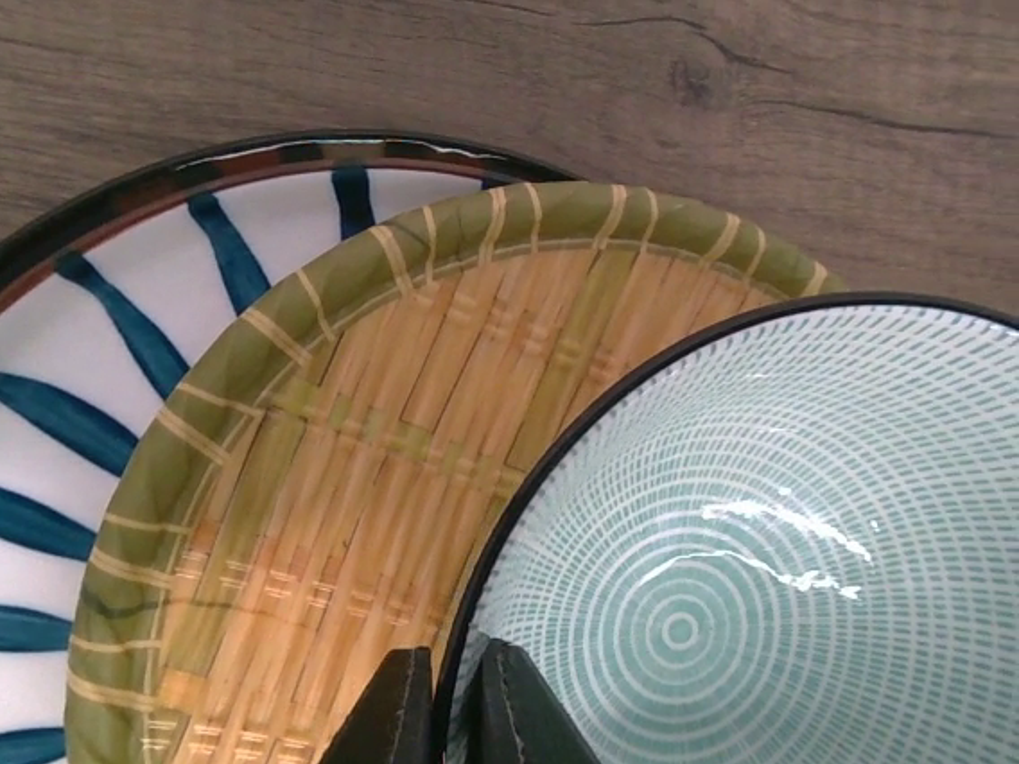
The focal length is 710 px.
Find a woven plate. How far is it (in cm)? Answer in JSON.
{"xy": [311, 497], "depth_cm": 12.1}
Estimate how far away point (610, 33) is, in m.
0.176
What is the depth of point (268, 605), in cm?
12.0
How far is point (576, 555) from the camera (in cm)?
12.5
